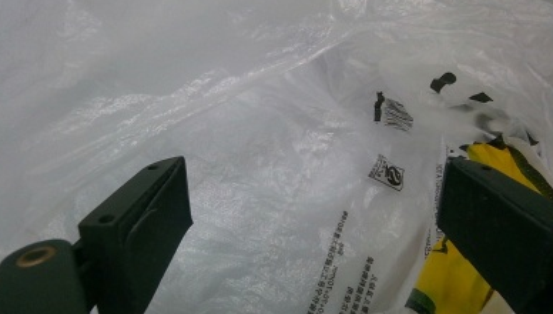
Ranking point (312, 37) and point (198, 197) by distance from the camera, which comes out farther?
point (312, 37)
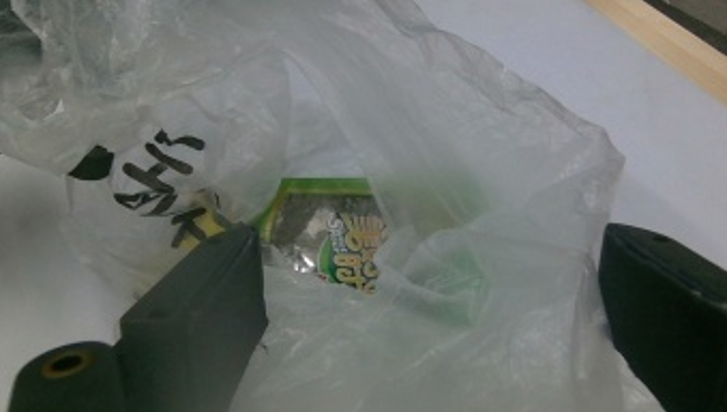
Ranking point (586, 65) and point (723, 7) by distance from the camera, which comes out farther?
point (723, 7)
